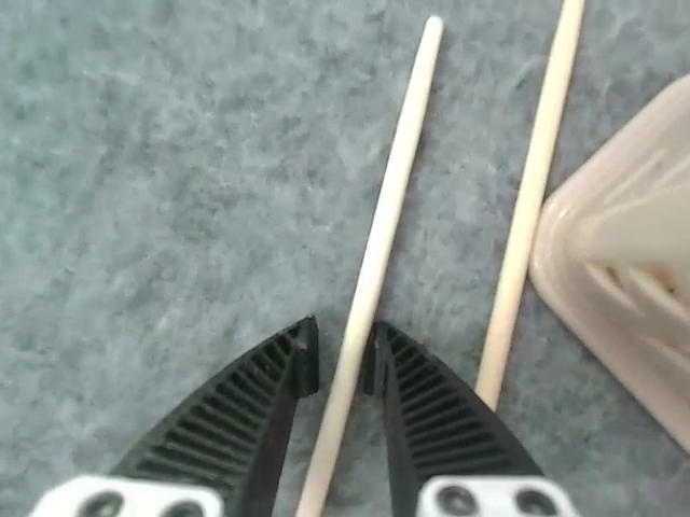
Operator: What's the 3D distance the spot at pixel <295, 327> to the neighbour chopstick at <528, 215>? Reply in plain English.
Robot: The estimated distance from the neighbour chopstick at <528, 215> to the spot at pixel <295, 327> is 2.9 inches.
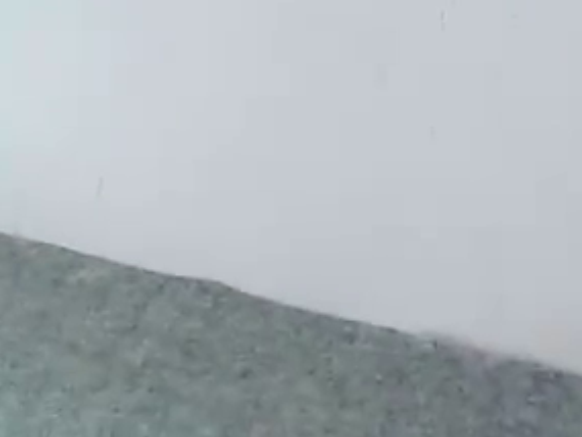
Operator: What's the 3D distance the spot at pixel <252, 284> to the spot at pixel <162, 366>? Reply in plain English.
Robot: The estimated distance from the spot at pixel <162, 366> to the spot at pixel <252, 284> is 3.2 inches.
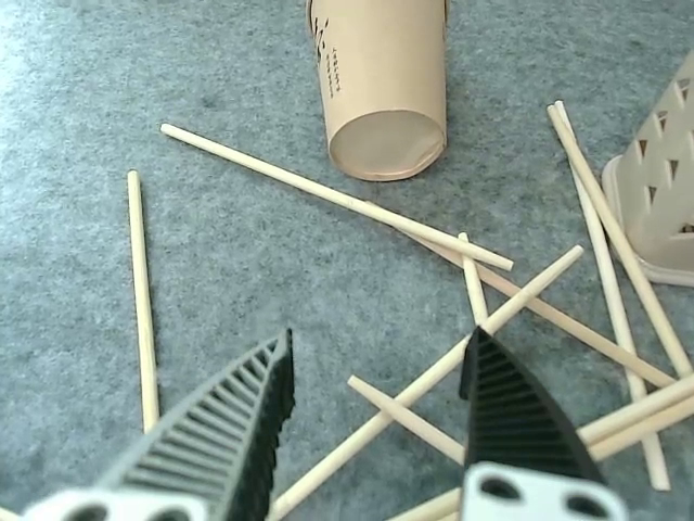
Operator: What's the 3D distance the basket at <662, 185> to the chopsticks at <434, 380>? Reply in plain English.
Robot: The estimated distance from the chopsticks at <434, 380> to the basket at <662, 185> is 4.2 inches.
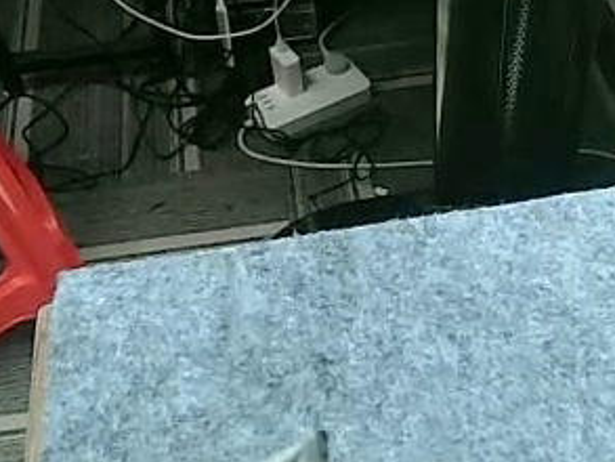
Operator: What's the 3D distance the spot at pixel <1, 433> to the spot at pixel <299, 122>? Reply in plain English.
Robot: The estimated distance from the spot at pixel <299, 122> to the spot at pixel <1, 433> is 25.3 inches.
